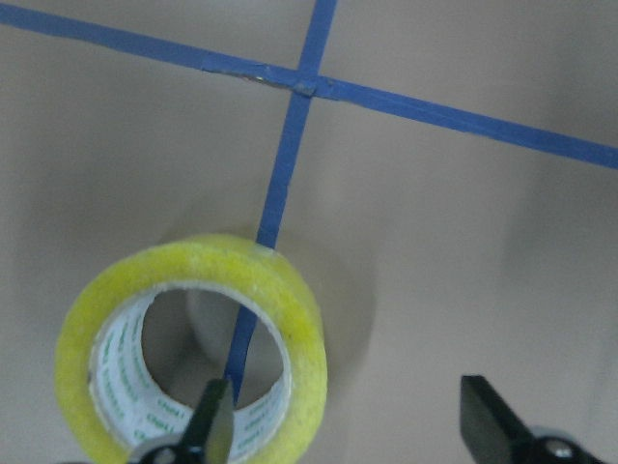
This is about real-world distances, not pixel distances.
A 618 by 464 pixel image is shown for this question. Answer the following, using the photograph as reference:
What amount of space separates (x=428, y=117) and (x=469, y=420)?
137 mm

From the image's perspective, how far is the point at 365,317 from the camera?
226 mm

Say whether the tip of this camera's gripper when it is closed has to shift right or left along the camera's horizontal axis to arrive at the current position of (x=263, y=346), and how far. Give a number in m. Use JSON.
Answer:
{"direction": "left", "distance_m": 0.036}

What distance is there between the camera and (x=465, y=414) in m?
0.147

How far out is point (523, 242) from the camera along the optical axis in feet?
0.729

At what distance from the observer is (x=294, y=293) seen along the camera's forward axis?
0.178m

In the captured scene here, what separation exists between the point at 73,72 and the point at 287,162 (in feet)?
0.366

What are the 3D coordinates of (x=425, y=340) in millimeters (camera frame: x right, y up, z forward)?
(58, -54, 227)

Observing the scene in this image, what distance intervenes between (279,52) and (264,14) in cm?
1.9

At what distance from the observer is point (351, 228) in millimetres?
222

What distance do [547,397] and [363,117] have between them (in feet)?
0.560

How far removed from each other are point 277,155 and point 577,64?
15.1 cm

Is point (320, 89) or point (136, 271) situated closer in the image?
point (136, 271)

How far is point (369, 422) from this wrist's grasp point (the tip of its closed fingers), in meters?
0.084

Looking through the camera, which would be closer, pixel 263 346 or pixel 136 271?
pixel 136 271

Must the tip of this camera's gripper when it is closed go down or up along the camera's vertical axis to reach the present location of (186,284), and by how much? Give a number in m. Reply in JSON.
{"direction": "up", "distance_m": 0.038}

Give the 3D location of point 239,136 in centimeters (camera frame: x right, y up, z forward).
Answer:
(-3.4, 4.7, 21.8)

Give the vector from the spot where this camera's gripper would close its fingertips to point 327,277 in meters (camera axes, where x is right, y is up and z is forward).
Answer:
(-0.003, 0.036, 0.064)

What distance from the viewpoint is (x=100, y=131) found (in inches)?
8.60

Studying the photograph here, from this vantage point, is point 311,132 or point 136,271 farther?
point 311,132

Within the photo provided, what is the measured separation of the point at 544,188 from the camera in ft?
0.720

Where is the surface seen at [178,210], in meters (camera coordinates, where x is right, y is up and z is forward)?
(-0.065, 0.012, 0.222)

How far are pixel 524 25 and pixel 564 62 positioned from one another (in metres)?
0.026

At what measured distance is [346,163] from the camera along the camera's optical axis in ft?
0.719

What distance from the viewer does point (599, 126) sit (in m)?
0.217
